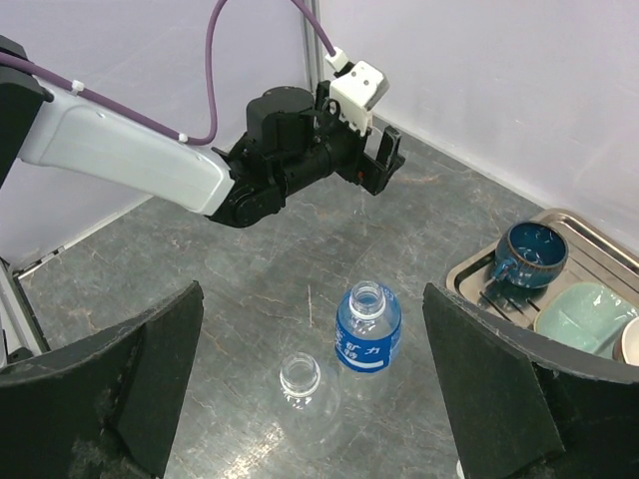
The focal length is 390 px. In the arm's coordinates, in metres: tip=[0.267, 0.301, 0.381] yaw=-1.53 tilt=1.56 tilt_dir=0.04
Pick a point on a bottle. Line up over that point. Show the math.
Bottle: at (369, 311)
Going straight down, the gripper lands at: (341, 470)
Error right in the picture ≈ 0.034 m
Error up in the picture ≈ 0.085 m
Picture right, in the arm's axes = (cos(yaw), sin(yaw)) = (cos(-1.53), sin(-1.53)) = (0.041, -0.999)
Picture up, in the arm's axes = (-sin(yaw), cos(yaw)) = (0.999, 0.041)
Move = error right * picture right + error up * picture up = 0.034 * (0.041, -0.999) + 0.085 * (0.999, 0.041) = (0.086, -0.030) m
New position = tip + move = (0.267, 0.301) + (0.086, -0.030) = (0.353, 0.271) m
Length of the move = sqrt(0.086^2 + (-0.030)^2) = 0.091 m
Lined up before the move (within 0.02 m)? 0.091 >= 0.02, so no
